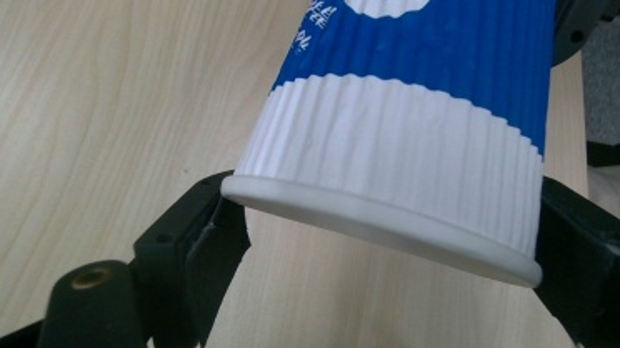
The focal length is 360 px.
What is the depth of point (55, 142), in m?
0.242
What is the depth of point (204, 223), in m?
0.071
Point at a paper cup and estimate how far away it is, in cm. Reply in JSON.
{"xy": [394, 155], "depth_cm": 5.4}
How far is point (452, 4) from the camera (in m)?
0.065
